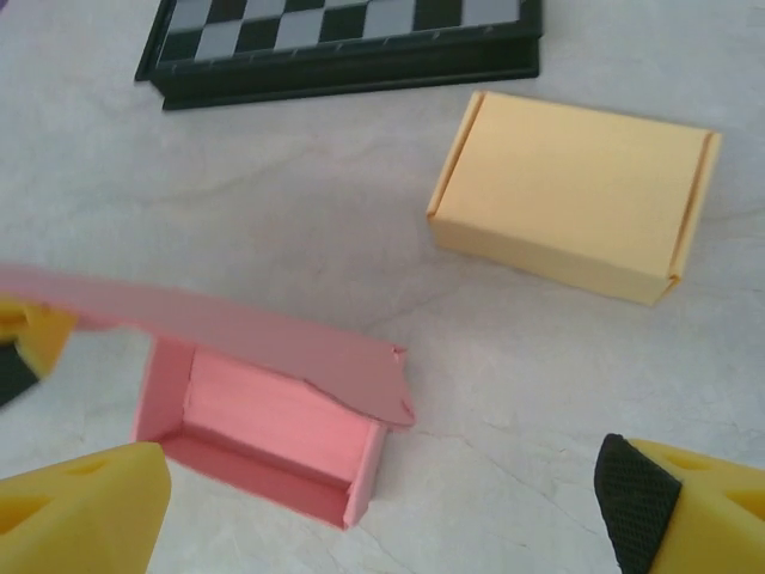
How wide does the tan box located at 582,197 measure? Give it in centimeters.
15.2 cm
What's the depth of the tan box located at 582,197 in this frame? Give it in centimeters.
28.6 cm
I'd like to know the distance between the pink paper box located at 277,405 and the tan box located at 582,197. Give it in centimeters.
23.7 cm
